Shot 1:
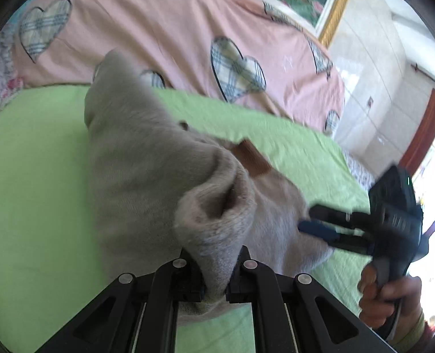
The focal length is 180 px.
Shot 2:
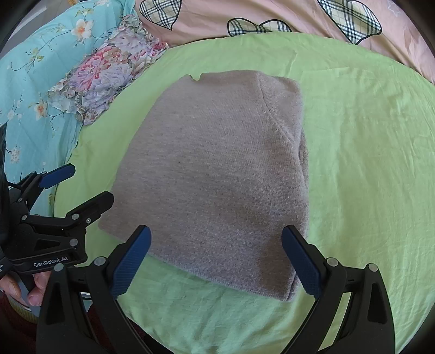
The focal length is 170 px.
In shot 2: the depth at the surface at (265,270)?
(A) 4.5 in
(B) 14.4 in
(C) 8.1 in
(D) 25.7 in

A

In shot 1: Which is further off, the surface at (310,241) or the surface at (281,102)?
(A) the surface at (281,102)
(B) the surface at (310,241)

A

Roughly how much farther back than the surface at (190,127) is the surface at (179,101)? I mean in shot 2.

1.0 in

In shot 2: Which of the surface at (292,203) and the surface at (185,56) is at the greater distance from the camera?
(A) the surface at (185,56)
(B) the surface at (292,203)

A

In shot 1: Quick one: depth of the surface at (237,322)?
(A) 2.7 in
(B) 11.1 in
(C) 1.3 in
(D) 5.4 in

D

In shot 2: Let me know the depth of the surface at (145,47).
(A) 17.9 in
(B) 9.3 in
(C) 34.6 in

A

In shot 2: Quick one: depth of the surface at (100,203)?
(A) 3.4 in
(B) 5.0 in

B

